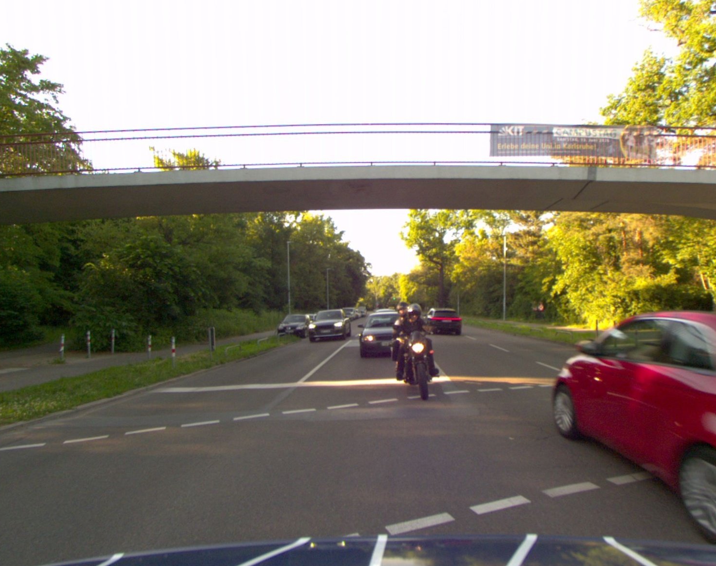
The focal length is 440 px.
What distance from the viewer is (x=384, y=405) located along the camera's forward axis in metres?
7.47

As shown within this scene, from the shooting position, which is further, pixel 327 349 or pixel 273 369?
pixel 327 349

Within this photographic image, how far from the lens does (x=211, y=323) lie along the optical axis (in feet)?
77.9

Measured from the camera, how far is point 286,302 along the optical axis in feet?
152

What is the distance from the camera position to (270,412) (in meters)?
7.40

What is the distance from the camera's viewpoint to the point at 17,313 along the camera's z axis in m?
19.8

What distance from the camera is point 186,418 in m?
7.31

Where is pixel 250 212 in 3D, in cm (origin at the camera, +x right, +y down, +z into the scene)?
(-377, -246, 1620)

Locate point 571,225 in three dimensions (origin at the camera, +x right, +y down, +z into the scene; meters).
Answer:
(13.49, -3.58, 27.19)

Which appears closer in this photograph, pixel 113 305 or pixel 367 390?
pixel 367 390

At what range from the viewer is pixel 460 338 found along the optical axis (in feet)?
72.8

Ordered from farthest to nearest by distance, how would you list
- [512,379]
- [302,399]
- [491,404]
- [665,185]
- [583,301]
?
1. [583,301]
2. [665,185]
3. [512,379]
4. [302,399]
5. [491,404]

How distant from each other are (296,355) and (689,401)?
14.9 m

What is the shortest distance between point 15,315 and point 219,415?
16.4 m

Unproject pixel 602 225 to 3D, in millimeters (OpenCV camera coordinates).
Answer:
(14990, -3492, 26327)

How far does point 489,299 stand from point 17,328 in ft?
139

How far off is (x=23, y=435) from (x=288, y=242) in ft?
159

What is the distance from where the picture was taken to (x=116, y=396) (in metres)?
9.19

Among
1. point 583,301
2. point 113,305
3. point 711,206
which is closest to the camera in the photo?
point 711,206

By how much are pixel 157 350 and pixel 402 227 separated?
209ft

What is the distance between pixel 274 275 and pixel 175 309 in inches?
1015

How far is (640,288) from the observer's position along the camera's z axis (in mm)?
23721
